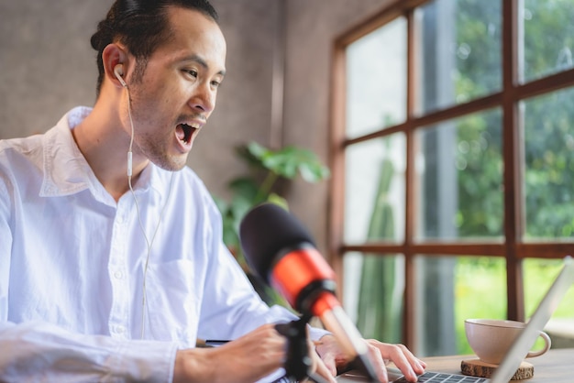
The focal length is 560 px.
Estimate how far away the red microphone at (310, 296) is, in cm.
58.9
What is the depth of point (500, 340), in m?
0.997
